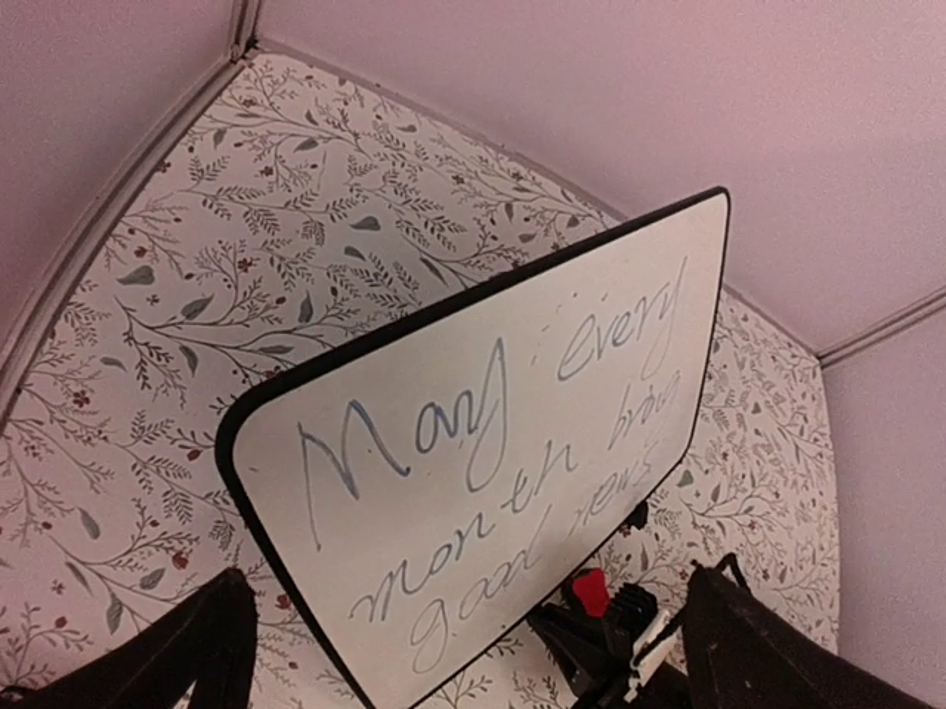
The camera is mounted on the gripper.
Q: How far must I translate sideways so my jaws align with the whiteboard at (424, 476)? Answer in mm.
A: 21 millimetres left.
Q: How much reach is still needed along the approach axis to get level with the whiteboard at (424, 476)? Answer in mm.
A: About 118 millimetres.
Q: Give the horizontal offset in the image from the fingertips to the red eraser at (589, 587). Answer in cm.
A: 10.8 centimetres right.
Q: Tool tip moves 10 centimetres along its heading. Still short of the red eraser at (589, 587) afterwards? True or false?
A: True.
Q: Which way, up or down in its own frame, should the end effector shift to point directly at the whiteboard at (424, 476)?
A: Down.
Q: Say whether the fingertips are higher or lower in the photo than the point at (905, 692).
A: Higher.
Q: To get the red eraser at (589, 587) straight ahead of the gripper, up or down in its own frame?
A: Down.
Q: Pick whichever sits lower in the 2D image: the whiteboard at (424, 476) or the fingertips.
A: The fingertips.
